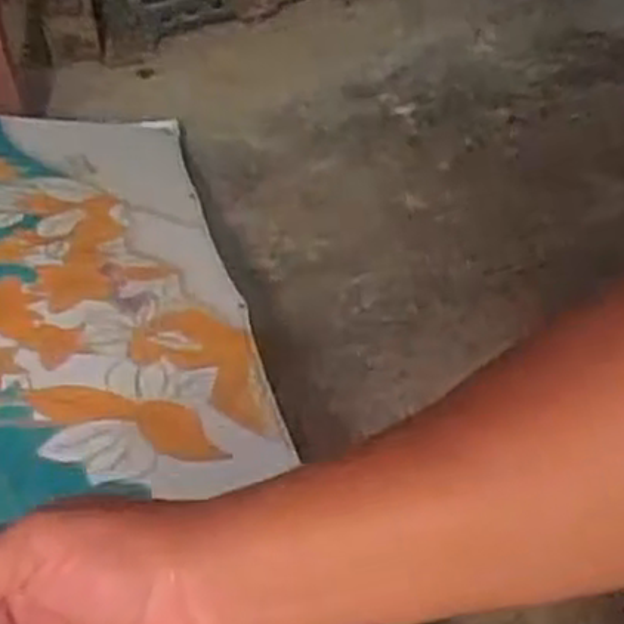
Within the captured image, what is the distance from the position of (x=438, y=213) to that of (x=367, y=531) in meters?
0.86

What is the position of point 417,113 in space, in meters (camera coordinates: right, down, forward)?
(0.136, -0.257, 1.364)

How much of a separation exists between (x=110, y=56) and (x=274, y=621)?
4.003 ft

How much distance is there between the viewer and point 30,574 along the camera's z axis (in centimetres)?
40.2

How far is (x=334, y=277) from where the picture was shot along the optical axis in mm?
1176

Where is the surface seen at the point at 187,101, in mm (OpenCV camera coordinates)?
(-186, -313, 1561)

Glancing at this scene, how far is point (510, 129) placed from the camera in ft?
4.29

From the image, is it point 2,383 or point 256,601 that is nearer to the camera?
point 256,601

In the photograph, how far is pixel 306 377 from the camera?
3.558 ft

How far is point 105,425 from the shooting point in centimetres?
82.0

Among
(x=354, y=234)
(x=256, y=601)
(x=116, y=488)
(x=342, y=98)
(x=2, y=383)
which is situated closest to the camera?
(x=256, y=601)

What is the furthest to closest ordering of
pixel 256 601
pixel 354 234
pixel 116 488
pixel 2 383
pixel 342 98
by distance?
pixel 342 98, pixel 354 234, pixel 2 383, pixel 116 488, pixel 256 601

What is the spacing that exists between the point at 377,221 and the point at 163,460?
1.681 ft

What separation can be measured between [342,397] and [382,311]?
0.403ft

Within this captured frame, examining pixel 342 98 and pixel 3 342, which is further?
pixel 342 98

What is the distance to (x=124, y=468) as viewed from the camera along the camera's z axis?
2.575ft

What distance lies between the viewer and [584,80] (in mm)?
1379

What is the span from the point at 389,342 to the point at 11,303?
0.39 m

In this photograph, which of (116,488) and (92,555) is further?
(116,488)

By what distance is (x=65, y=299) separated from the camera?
3.137ft

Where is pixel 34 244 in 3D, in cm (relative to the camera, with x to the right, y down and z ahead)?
(-27.3, -6.6, 103.8)

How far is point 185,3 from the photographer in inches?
58.22

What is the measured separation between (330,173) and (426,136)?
13.5 centimetres
